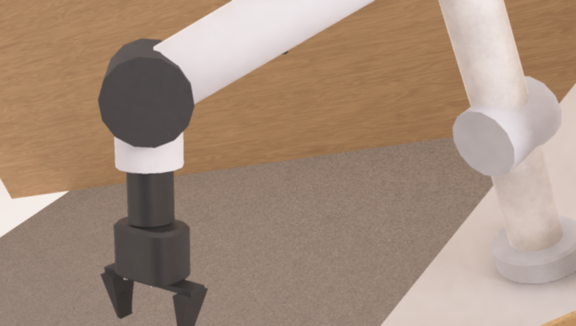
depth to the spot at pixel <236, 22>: 642 mm
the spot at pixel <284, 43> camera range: 654 mm
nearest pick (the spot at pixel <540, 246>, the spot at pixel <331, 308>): the spot at pixel <540, 246>
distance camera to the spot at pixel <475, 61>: 839 mm
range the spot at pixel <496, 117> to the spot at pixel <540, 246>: 191 mm
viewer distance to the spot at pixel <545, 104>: 869 mm
